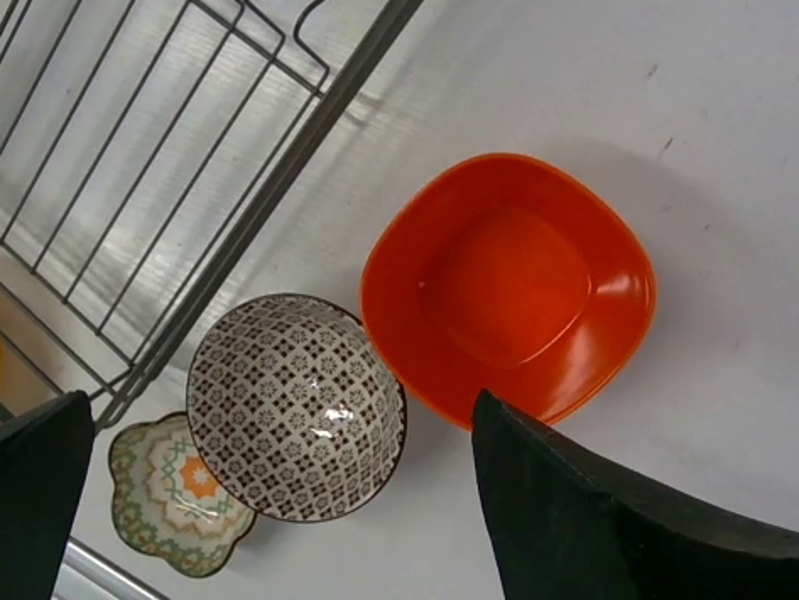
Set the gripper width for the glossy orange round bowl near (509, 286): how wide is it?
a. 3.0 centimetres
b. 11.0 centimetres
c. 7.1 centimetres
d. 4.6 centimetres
b
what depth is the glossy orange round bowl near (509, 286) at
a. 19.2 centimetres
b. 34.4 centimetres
b
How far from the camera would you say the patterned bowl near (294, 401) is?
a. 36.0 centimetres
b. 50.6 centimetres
a
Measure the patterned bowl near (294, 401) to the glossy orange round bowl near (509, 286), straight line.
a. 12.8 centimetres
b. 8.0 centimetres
a
